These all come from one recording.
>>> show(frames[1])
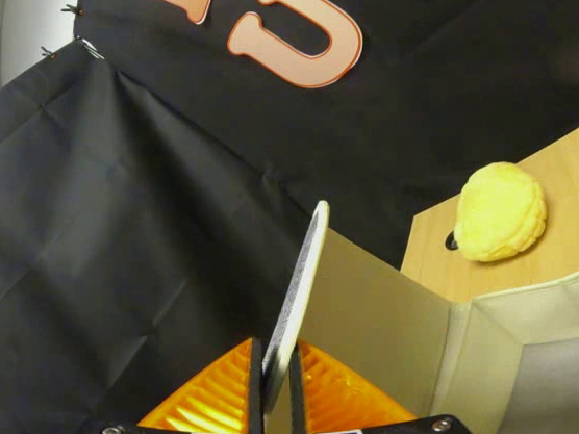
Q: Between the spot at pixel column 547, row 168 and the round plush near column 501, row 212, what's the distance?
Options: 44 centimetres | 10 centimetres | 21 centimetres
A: 21 centimetres
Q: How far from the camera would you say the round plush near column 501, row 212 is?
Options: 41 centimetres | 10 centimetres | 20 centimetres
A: 41 centimetres
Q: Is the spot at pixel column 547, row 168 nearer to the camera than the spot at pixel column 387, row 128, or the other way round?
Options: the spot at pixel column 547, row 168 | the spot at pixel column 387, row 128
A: the spot at pixel column 547, row 168
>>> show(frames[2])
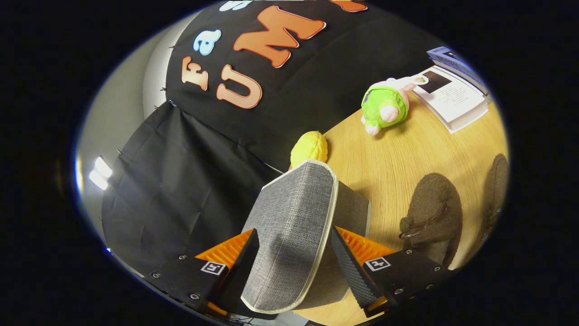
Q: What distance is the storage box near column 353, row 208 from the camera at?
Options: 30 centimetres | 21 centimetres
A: 21 centimetres
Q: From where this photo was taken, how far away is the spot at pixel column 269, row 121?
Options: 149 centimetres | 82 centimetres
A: 82 centimetres
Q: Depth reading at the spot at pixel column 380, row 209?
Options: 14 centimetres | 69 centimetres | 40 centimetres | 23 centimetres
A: 23 centimetres
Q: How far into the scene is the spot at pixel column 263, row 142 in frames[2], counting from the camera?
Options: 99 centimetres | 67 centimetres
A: 99 centimetres
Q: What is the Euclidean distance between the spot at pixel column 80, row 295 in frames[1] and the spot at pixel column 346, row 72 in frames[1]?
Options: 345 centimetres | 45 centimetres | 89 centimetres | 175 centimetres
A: 89 centimetres
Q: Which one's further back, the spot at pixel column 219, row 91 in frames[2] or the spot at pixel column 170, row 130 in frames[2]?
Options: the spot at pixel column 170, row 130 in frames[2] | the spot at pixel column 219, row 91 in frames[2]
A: the spot at pixel column 170, row 130 in frames[2]
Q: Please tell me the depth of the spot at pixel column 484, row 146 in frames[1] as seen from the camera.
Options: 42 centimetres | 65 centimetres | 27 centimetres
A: 65 centimetres
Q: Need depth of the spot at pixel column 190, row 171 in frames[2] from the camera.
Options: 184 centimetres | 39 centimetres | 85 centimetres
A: 85 centimetres
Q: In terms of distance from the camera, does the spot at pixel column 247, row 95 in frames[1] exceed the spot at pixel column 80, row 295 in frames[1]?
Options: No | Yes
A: Yes
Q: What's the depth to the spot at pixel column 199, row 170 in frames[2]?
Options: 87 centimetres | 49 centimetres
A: 87 centimetres
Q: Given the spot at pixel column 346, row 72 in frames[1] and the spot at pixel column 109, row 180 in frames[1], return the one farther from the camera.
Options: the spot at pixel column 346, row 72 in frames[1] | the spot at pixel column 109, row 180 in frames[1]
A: the spot at pixel column 109, row 180 in frames[1]
